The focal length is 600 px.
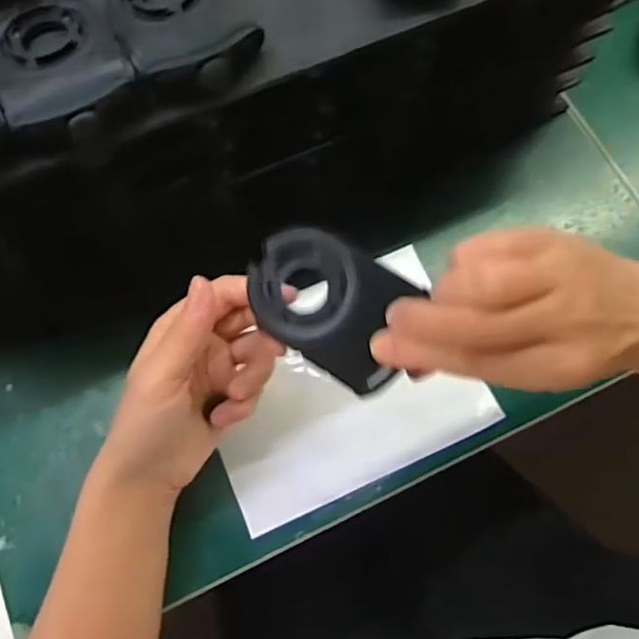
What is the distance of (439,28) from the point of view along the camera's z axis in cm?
30.2

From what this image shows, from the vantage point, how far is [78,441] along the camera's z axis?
0.401 metres

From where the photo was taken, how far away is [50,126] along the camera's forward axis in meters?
0.258

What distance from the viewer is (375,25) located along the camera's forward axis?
291 mm

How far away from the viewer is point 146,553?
0.337 m

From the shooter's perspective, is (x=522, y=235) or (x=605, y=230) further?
(x=605, y=230)

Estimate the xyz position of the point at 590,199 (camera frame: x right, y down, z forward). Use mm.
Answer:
(201, -89, 436)

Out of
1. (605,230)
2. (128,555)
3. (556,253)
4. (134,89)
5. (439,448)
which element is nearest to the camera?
(556,253)

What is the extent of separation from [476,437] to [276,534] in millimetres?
139

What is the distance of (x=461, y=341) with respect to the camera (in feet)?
0.773

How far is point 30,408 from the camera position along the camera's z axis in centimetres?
40.1

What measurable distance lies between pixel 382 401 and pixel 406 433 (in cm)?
2.5

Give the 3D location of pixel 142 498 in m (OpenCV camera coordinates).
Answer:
(-0.095, 0.096, 0.326)

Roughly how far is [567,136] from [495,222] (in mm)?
94

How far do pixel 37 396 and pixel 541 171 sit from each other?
0.389m

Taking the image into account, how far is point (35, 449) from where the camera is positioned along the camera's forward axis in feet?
1.296

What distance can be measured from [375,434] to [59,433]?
0.206 m

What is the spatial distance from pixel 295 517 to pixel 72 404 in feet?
0.545

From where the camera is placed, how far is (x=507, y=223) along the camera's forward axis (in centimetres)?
42.9

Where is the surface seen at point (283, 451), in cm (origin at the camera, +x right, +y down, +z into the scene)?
(-2.3, 8.5, 38.8)

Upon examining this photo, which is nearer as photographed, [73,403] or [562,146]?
[73,403]

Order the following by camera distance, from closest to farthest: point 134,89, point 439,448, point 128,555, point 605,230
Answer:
1. point 134,89
2. point 128,555
3. point 439,448
4. point 605,230

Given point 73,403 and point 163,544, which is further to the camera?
point 73,403
